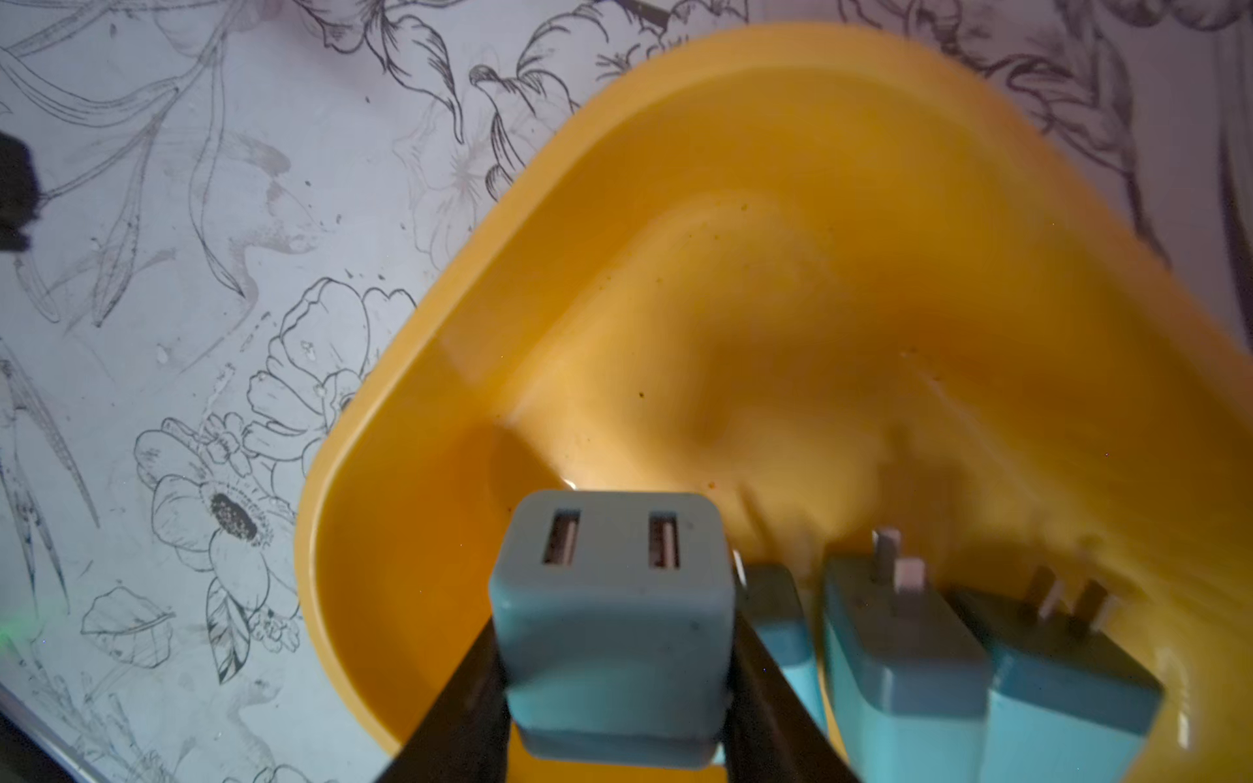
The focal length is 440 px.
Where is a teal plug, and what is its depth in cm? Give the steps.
Location: (611, 588)
Endpoints: (494, 627), (732, 632)
Apparent size = sqrt((732 - 494)**2 + (632 - 627)**2) = 238 px
True size ~ 3.8 cm
Depth = focal length * true size / apparent size = 440 * 3.8 / 238 = 7.0 cm
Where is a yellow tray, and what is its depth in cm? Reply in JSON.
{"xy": [798, 297], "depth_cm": 13.0}
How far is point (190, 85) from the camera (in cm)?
14.9
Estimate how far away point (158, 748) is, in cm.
21.8
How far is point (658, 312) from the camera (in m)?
0.14
